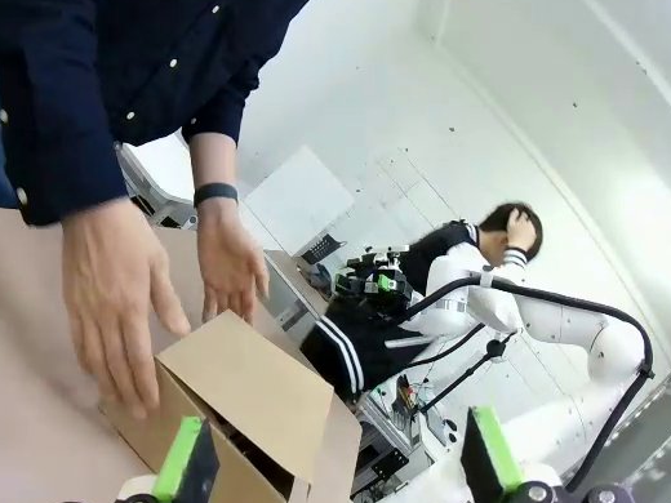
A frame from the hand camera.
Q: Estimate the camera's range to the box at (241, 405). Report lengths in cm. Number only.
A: 41.4
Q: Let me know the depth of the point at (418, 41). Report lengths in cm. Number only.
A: 329.8
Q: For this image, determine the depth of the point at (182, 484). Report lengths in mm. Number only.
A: 99
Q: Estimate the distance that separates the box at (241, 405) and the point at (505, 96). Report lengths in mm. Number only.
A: 3169
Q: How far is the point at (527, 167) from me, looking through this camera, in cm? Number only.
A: 325.7
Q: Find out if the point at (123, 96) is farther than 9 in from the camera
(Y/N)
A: Y.
